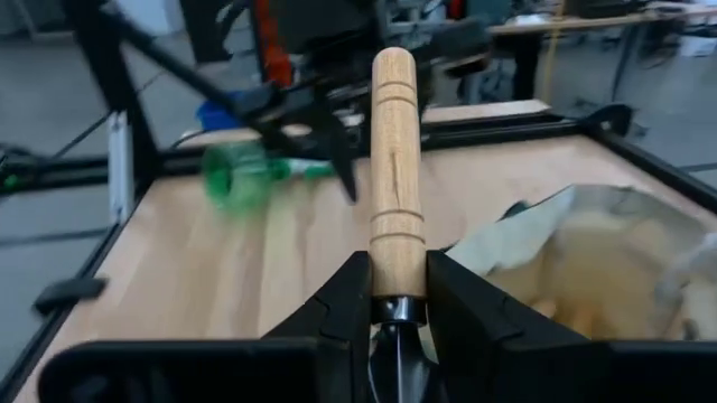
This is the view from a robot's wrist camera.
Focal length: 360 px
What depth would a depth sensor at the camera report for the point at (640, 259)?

approximately 9.0 inches

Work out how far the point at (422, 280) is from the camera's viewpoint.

approximately 3.8 inches

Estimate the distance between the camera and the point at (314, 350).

approximately 1.4 inches

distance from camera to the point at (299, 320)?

approximately 2.5 inches

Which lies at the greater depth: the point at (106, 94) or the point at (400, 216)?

the point at (106, 94)

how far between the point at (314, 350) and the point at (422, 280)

approximately 2.6 inches

